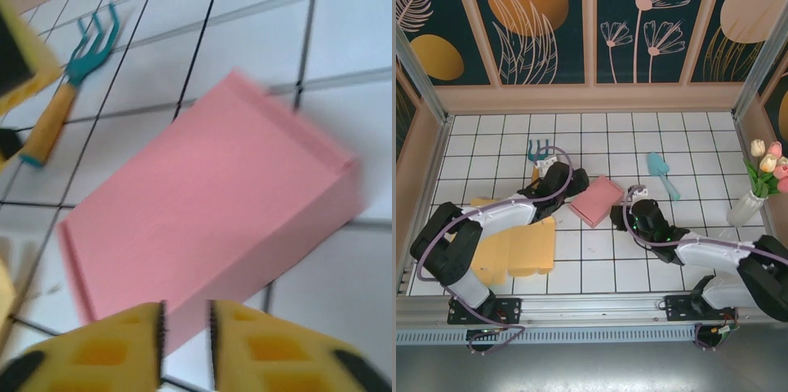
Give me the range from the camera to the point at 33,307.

The point at 33,307 sits about 24.8 centimetres away.

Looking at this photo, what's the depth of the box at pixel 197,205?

16.6 centimetres or so.

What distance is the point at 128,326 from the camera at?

It's roughly 7.2 centimetres from the lens.

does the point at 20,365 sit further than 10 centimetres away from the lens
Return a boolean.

False

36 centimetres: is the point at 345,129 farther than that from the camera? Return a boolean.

False

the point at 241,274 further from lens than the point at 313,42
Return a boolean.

False

